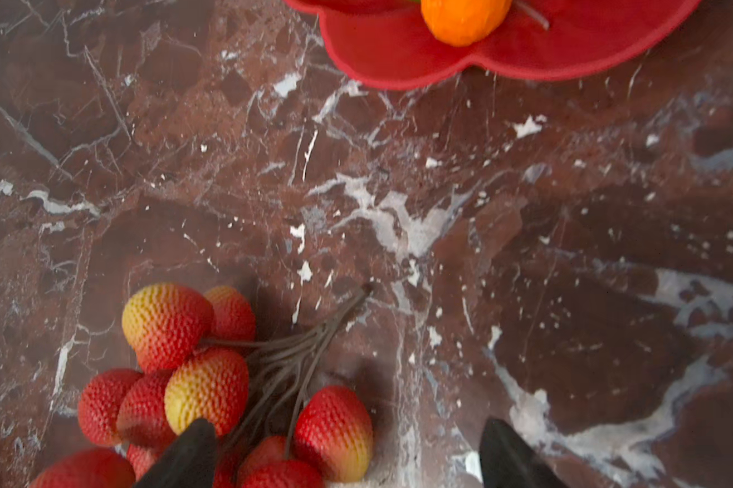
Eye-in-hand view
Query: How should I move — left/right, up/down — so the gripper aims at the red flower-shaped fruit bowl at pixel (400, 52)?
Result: 3.4 centimeters right, then 7.2 centimeters up
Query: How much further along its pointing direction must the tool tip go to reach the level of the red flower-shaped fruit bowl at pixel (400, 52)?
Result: about 15.6 centimeters
